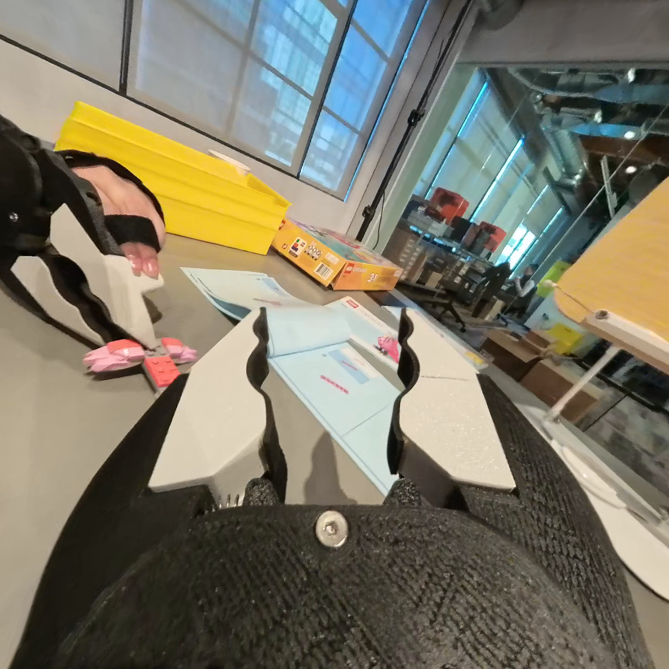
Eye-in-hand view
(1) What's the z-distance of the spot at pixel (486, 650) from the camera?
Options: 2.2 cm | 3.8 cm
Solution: 3.8 cm
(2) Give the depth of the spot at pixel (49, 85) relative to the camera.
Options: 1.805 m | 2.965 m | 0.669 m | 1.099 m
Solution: 1.805 m
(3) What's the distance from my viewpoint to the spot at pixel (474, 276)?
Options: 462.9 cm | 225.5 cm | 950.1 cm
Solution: 462.9 cm
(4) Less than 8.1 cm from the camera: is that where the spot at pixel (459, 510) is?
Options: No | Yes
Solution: Yes
